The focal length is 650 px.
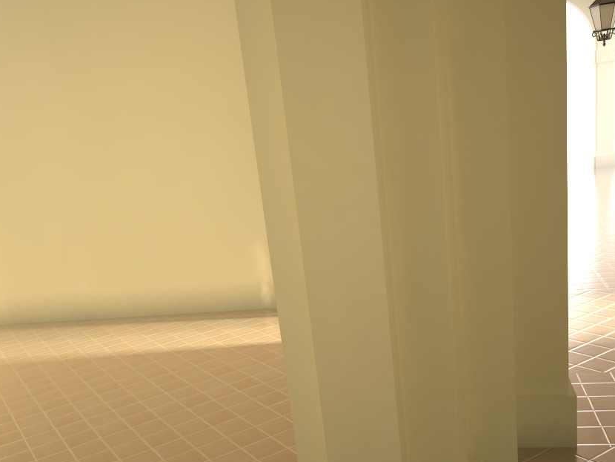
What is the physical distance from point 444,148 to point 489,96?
39cm

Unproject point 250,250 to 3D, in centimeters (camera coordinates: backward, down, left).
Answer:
(-990, 30, 86)

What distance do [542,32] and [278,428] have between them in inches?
148

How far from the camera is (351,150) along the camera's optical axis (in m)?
2.71

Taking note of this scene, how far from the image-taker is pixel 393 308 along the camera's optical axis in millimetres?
3020

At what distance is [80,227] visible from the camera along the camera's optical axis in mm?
10442

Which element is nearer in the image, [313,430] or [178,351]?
[313,430]

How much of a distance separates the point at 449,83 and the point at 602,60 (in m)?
22.7

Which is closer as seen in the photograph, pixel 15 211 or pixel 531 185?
pixel 531 185

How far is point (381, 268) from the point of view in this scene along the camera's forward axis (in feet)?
9.08

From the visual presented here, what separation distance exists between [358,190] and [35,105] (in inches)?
349

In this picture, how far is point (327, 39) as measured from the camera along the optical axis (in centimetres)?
266

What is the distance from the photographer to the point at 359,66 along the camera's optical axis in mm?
2654

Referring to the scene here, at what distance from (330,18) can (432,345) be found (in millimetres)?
1539

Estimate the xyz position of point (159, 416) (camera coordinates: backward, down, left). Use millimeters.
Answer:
(-6297, 1846, 1483)

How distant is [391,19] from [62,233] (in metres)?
8.78

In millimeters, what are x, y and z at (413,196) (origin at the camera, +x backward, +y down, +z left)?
(-3038, -151, -484)

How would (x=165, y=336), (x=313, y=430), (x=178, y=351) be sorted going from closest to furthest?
(x=313, y=430) < (x=178, y=351) < (x=165, y=336)

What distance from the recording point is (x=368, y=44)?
2.76m

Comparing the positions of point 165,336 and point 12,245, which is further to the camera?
point 12,245

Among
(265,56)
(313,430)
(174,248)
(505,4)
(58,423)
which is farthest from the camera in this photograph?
(174,248)

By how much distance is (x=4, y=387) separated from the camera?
775 cm

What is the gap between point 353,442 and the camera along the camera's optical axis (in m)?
2.93
